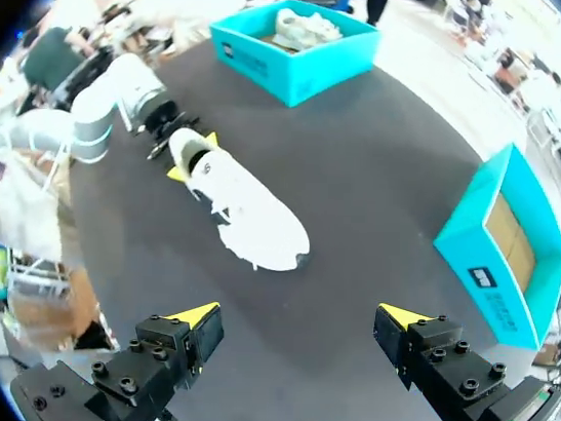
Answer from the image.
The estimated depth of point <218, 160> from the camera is 29.3cm.
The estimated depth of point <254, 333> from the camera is 31.3cm.
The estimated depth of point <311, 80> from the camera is 40.3cm.
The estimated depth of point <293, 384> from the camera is 27.8cm.
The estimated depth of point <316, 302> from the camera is 32.2cm.
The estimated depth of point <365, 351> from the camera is 28.6cm.
